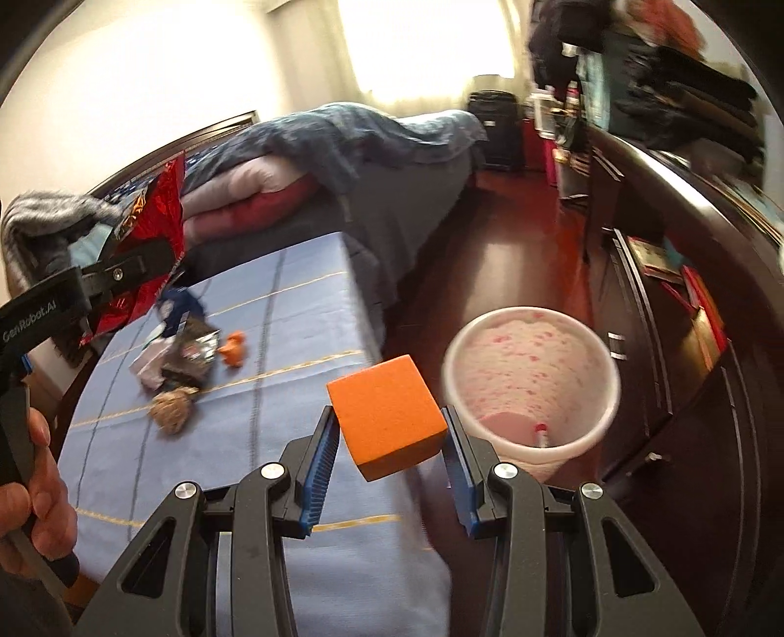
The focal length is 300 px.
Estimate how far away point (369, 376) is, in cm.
11.2
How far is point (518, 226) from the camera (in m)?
1.47
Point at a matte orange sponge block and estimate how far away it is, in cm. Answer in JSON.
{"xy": [393, 425], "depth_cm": 9.9}
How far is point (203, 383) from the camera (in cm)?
28.9
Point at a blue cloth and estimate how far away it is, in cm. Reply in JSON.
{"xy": [366, 575], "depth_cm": 14.3}
